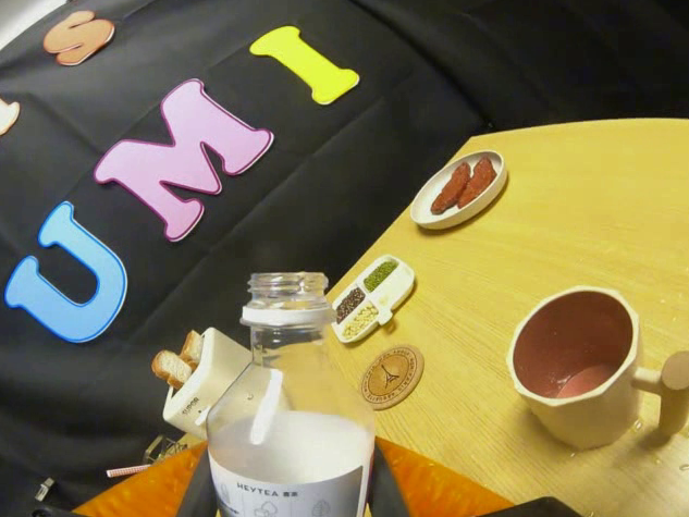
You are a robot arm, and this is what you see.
<question>which is nearer, the oval plate at pixel <457, 188> or the surface at <479, 439></question>
<answer>It looks like the surface at <479, 439> is nearer.</answer>
<question>which is nearer, the white toaster at pixel <202, 379> or the surface at <111, 218></question>
<answer>It looks like the white toaster at pixel <202, 379> is nearer.</answer>
<question>which is nearer, the surface at <340, 217> or the surface at <554, 282></question>
<answer>It looks like the surface at <554, 282> is nearer.</answer>
<question>which is nearer, the surface at <457, 447> or the surface at <95, 414></question>
<answer>It looks like the surface at <457, 447> is nearer.</answer>
<question>Judge whether the surface at <463, 382> lies more than 20 inches away from the camera.</question>
<answer>Nope.</answer>
